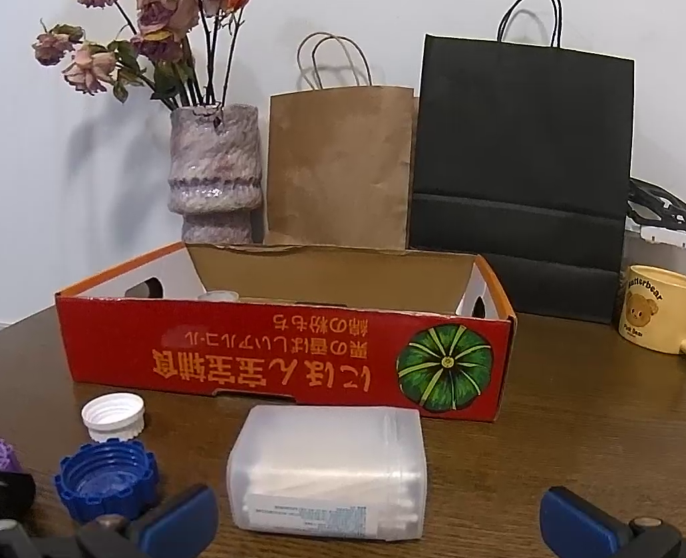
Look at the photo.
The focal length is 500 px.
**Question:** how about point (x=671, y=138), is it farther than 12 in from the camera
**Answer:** yes

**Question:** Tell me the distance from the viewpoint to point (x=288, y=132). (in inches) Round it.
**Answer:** Along the camera's viewing axis, point (x=288, y=132) is 26 in out.

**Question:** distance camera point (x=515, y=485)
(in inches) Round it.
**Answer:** The depth of point (x=515, y=485) is 9 in.

